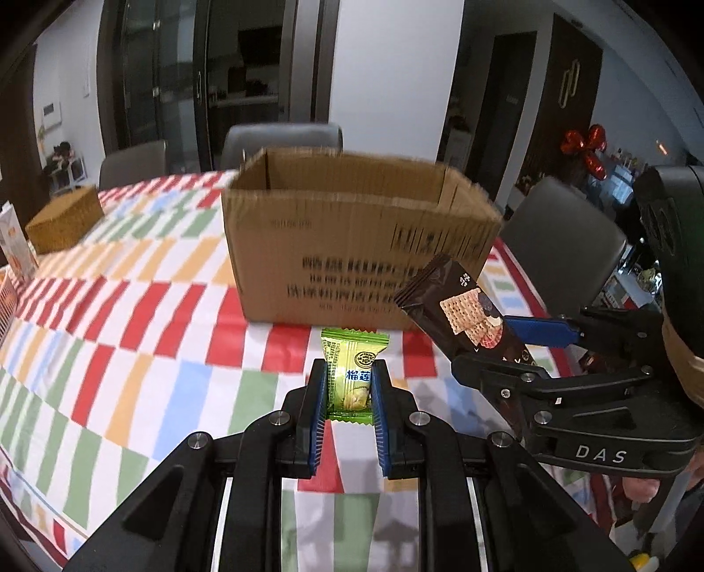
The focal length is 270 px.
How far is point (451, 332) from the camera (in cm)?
14.5
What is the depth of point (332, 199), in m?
0.18
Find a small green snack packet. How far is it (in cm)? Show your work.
Pixel: (352, 373)
Edges: (345, 421), (355, 330)
Span in the image = sqrt((355 - 345)**2 + (421 - 330)**2) = 92 px
True span ~ 4.1 cm
Distance from the camera = focal length * true span / span in the image = 270 * 4.1 / 92 = 12.0 cm
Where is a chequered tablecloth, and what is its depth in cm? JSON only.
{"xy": [132, 352], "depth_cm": 23.8}
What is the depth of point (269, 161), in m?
0.29
